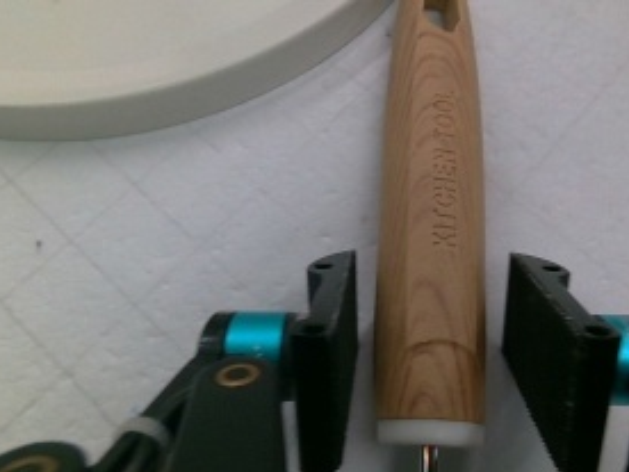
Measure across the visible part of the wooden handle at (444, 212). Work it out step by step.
Physical span ≈ 1.9 cm
Edge pixels: (381, 212), (482, 212)
Span in the image = 482 − 381 = 101 px
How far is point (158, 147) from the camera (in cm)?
12.7
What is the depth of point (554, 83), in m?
0.136
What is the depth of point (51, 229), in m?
0.119
